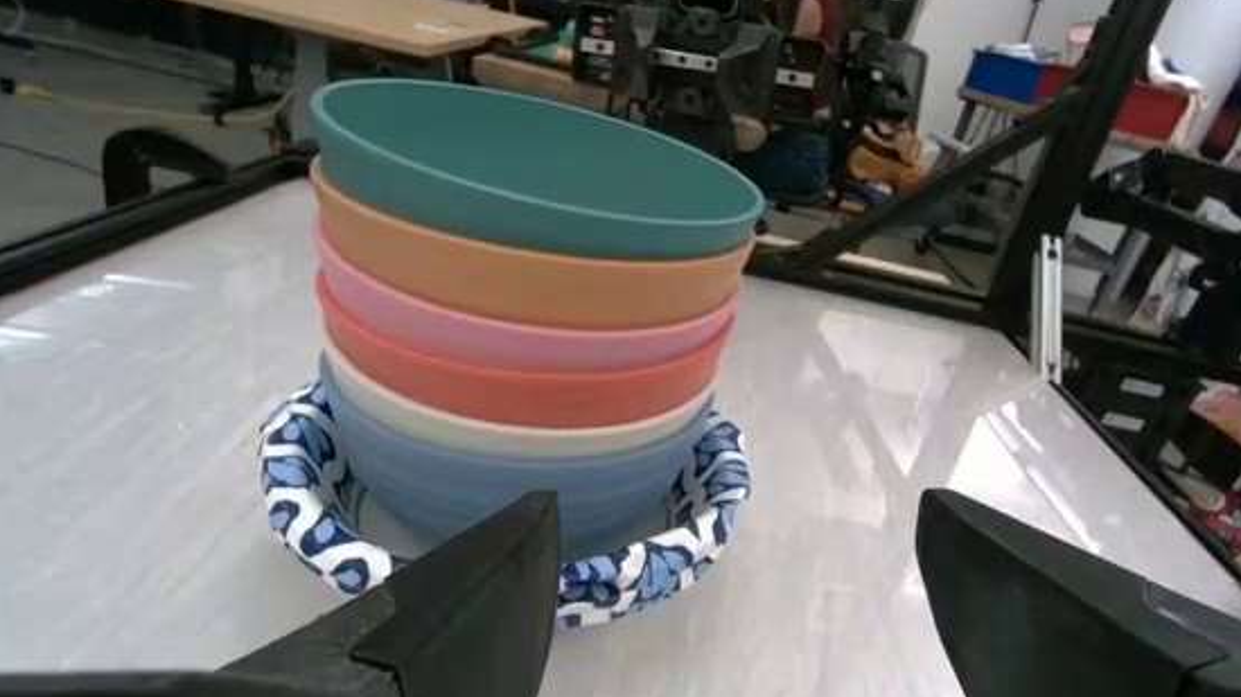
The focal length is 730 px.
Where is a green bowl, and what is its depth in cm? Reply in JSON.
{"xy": [493, 165], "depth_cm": 28.3}
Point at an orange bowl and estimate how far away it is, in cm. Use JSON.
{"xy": [493, 280], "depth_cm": 19.2}
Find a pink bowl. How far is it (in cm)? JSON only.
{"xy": [452, 334], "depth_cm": 19.9}
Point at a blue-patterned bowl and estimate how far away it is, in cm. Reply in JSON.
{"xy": [632, 576], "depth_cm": 23.2}
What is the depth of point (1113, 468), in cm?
52.6
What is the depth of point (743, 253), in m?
0.230
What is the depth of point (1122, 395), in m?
0.767
